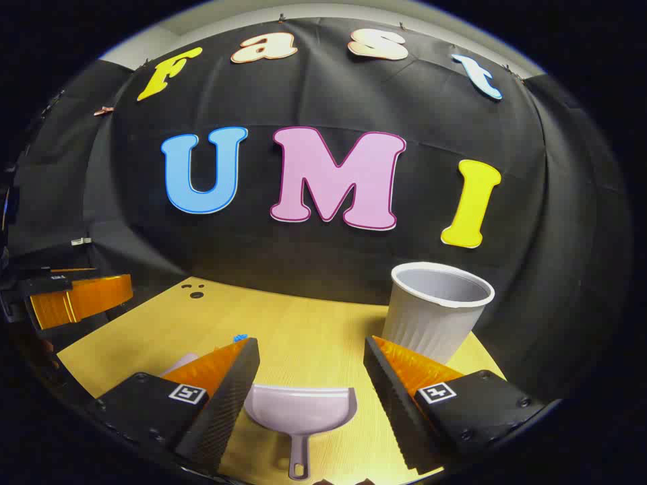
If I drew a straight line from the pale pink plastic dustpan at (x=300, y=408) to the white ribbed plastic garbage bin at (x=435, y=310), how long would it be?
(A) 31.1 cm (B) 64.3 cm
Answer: A
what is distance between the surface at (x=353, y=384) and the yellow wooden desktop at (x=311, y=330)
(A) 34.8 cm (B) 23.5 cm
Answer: B
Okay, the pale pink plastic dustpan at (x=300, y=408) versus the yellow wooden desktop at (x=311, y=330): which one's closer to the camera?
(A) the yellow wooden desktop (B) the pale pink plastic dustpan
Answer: B
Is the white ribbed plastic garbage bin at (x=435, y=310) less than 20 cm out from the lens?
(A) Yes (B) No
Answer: B
